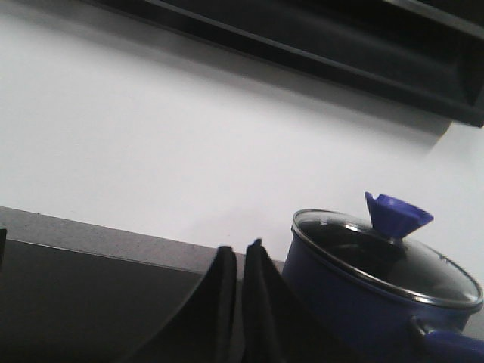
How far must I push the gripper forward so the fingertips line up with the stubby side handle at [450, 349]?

Roughly 8.8 centimetres.

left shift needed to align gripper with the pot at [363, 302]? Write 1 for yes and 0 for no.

0

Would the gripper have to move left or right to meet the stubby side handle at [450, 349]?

That's right.

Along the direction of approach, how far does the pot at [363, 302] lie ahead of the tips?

12.6 centimetres more.

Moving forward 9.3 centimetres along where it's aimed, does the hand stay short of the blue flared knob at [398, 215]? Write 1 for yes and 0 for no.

1

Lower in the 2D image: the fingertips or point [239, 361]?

In the 2D image, point [239, 361] appears lower than the fingertips.

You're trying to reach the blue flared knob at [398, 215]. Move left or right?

Should be right.

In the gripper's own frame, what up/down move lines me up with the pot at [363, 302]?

It's 12.0 centimetres down in the gripper's frame.

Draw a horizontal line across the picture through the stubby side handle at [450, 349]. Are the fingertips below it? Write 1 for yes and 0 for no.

0.

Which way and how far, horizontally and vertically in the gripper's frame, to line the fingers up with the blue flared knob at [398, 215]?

Go 13.5 centimetres right and 7.9 centimetres down.

